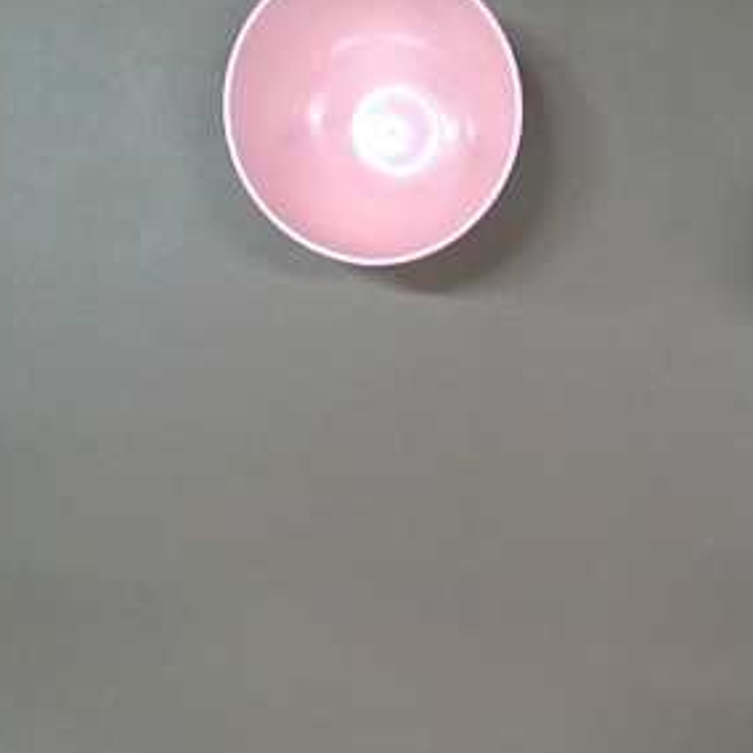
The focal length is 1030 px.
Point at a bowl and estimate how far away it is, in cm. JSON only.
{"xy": [372, 96], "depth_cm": 49.8}
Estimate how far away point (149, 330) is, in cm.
53.5
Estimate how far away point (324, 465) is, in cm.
54.2
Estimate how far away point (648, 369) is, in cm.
52.5
